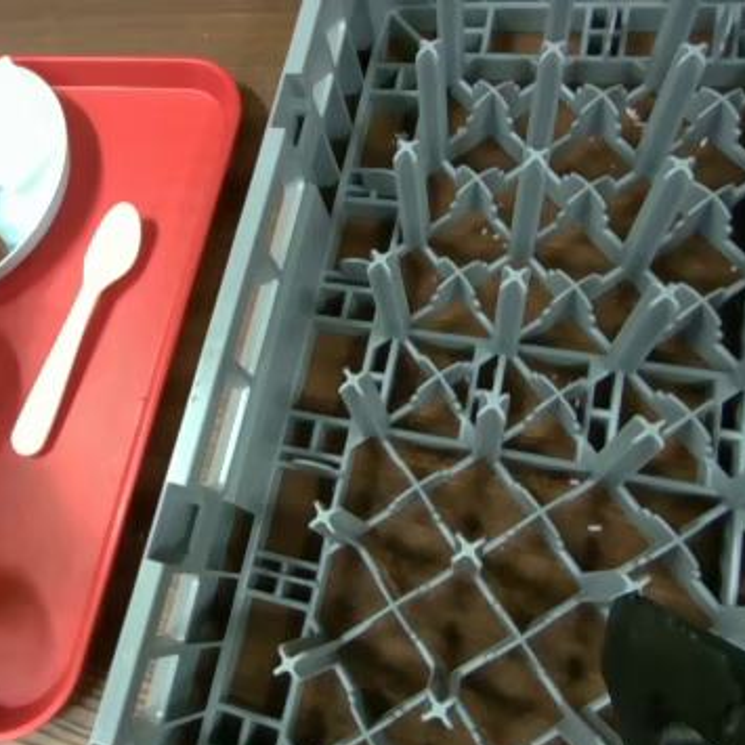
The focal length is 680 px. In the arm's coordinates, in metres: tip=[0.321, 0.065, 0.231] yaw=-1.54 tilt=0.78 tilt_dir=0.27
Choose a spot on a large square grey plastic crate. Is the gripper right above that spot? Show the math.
Large square grey plastic crate: at (576, 385)
Going straight down, the gripper lands at: (391, 613)
Offset right in the picture ≈ 0.088 m
Offset up in the picture ≈ 0.100 m
Picture right, in the arm's axes = (cos(yaw), sin(yaw)) = (cos(-1.54), sin(-1.54)) = (0.031, -1.000)
Picture up, in the arm's axes = (-sin(yaw), cos(yaw)) = (1.000, 0.031)
Move = offset right × picture right + offset up × picture up = 0.088 × (0.031, -1.000) + 0.100 × (1.000, 0.031) = (0.103, -0.085) m
Goal = tip + move = (0.321, 0.065) + (0.103, -0.085) = (0.424, -0.020) m
Distance to move = √(0.103² + (-0.085)²) = 0.134 m
Lined up (within 0.02 m)? 0.134 ≥ 0.02, so no
